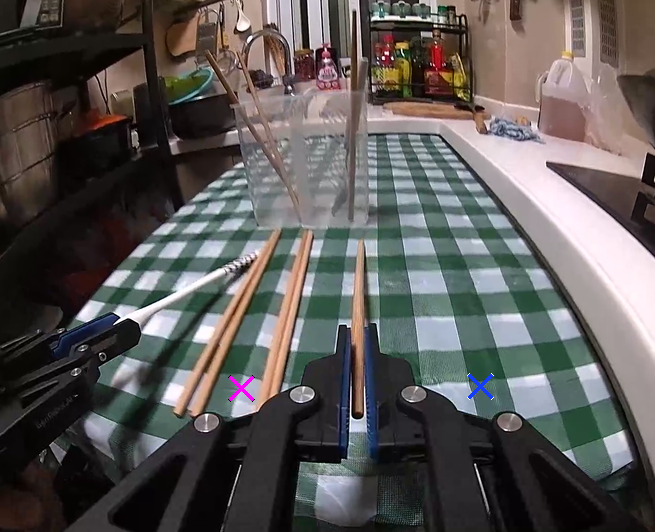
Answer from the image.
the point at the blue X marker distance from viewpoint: 166 mm
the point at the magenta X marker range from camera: 185 mm
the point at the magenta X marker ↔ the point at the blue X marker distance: 153 mm
